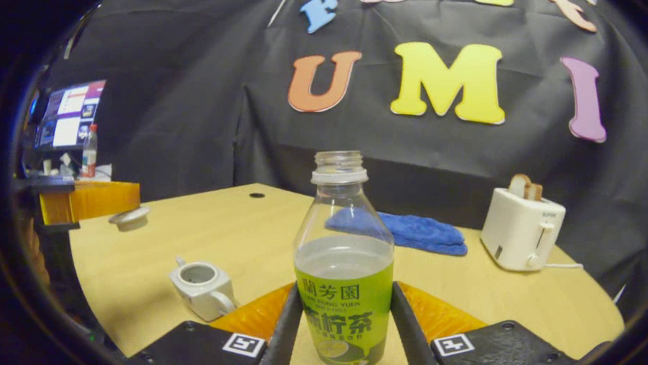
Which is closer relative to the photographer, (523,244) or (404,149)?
(523,244)

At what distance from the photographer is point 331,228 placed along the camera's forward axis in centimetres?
10.9

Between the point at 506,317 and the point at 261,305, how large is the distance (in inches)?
12.48

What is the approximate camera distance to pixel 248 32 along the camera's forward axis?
3.553 ft

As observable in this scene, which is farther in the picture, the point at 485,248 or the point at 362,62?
the point at 362,62

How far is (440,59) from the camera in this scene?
1.860 feet

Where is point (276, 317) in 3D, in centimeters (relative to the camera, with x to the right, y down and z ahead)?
(-2.5, 7.3, 9.0)

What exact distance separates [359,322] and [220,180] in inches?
48.87

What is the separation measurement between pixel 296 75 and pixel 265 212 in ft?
2.386

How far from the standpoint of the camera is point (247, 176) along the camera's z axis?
3.787 ft

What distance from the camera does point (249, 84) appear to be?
3.708ft

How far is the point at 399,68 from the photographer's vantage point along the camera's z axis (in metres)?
0.658

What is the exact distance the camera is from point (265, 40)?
1124 millimetres

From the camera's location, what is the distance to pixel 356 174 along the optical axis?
0.114 m

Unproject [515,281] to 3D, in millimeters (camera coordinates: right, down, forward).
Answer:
(339, 205, 261)

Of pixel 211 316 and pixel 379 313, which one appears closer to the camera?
pixel 379 313

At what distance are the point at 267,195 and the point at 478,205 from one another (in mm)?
692

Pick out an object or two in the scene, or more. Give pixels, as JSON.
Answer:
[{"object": "small white teapot lid", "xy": [128, 217]}]
